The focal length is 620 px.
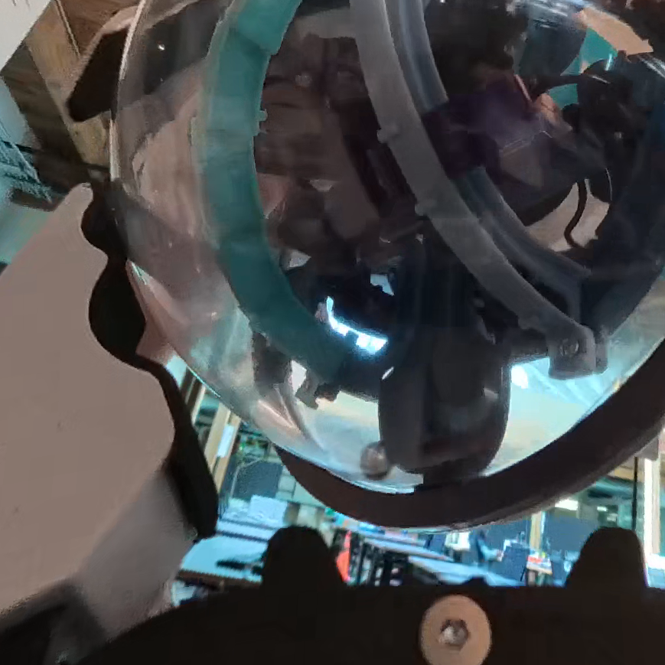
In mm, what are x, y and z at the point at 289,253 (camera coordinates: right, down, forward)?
(-6, -14, 105)

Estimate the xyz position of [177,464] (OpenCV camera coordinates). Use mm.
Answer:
(-16, 13, 77)

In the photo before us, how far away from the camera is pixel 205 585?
325.8 centimetres

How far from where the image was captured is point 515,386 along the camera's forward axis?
3.85 inches

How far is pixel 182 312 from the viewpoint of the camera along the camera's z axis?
0.119m

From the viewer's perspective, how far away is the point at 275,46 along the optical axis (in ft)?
0.334

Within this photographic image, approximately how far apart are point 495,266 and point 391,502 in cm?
4.7

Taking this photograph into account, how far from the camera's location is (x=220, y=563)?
4.156 m

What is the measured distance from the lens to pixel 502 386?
98 millimetres

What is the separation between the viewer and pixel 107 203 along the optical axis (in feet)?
0.400

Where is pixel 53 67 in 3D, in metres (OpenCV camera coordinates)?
(-1.732, -1.711, 4.062)

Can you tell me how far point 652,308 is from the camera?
0.293 ft

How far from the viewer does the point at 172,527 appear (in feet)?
0.259
